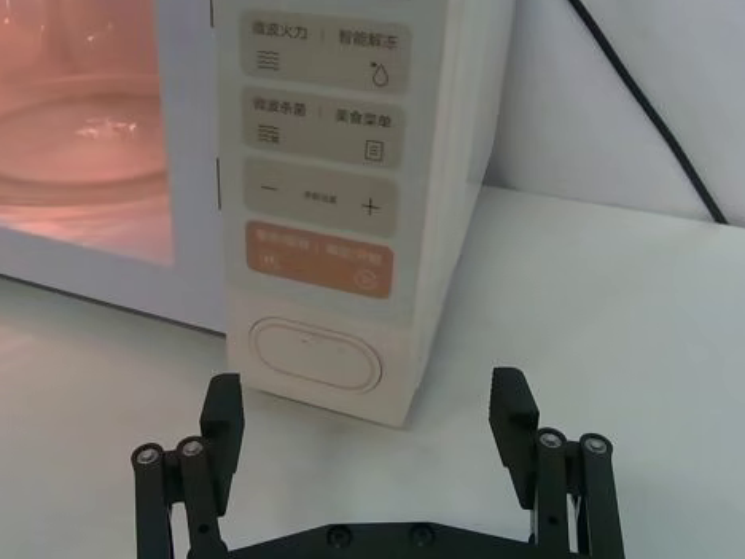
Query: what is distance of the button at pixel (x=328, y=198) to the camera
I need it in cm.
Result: In this image, the depth of the button at pixel (x=328, y=198) is roughly 22.7 centimetres.
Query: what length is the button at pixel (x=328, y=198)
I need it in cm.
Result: In real life, the button at pixel (x=328, y=198) is about 5.8 centimetres long.
